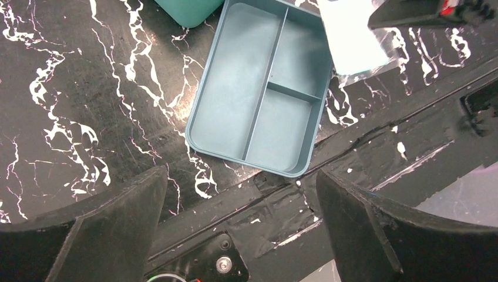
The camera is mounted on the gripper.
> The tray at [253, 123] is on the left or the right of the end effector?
right
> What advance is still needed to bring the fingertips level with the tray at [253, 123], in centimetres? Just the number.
14.8
